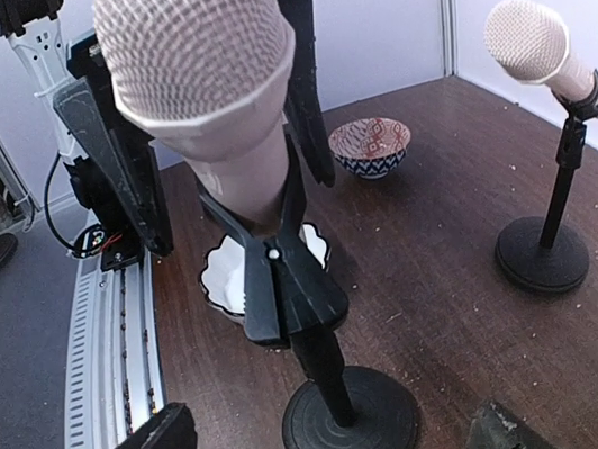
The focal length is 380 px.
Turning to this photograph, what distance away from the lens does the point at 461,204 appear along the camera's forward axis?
0.461 metres

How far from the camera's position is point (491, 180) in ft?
1.585

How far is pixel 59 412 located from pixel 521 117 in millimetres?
831

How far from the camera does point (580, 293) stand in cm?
31.8

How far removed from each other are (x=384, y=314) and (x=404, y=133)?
0.280m

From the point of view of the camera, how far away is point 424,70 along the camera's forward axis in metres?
0.830

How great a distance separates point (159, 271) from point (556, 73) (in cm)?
47.9

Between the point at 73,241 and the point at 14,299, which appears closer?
the point at 14,299

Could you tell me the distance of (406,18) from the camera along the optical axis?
2.434 ft

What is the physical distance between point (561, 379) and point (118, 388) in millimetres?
435

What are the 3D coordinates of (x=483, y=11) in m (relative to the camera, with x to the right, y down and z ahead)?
(0.383, -0.450, 0.651)

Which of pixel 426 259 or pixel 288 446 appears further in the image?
pixel 426 259

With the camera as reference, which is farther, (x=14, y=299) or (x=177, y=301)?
(x=14, y=299)

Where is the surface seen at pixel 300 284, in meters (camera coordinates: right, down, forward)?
(0.001, 0.020, 0.127)

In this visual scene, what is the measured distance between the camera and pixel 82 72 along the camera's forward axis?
0.140 m

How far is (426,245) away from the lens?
1.383ft

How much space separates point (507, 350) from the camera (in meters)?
0.300

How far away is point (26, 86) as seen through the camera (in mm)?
567

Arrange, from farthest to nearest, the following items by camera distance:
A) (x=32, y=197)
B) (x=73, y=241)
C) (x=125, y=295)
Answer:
(x=32, y=197) > (x=73, y=241) > (x=125, y=295)

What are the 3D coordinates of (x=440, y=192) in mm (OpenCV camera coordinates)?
(188, -42, 486)

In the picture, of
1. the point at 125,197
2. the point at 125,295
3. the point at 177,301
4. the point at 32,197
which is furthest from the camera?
the point at 32,197

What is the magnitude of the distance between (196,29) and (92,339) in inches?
17.42

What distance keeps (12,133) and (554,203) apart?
884mm
